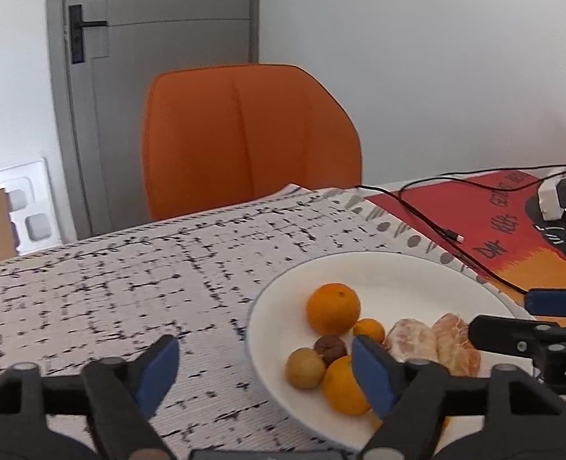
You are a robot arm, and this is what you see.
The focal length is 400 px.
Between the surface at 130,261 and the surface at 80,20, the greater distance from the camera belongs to the surface at 80,20.
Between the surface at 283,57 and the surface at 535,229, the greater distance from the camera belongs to the surface at 283,57.
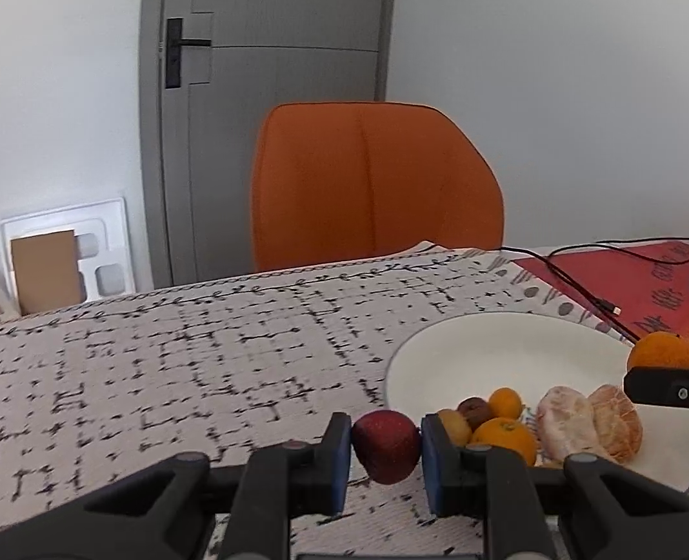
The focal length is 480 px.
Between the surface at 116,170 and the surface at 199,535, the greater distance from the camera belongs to the surface at 116,170.
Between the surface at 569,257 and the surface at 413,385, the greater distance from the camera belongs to the surface at 569,257.
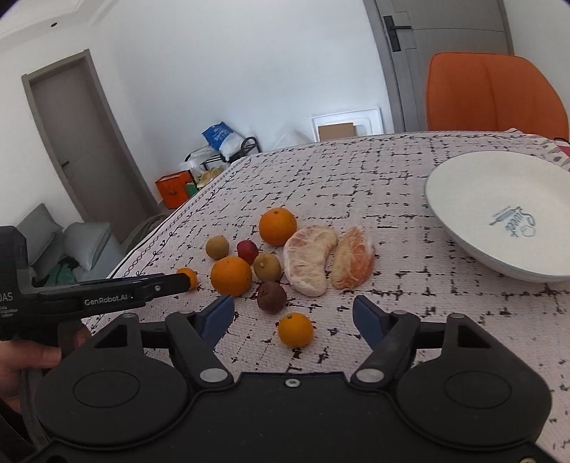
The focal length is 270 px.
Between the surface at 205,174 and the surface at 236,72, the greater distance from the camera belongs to the surface at 205,174.
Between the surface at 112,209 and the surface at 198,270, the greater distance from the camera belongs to the surface at 112,209.
